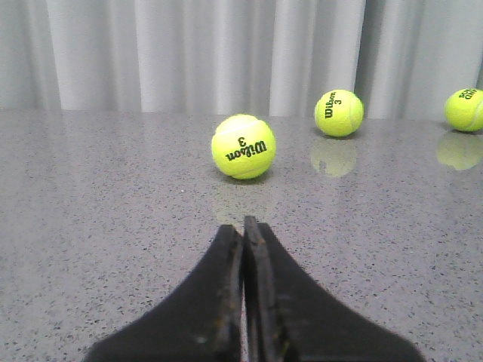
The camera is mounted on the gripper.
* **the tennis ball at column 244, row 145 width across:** 6.3 cm.
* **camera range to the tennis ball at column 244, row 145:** 36.3 cm.
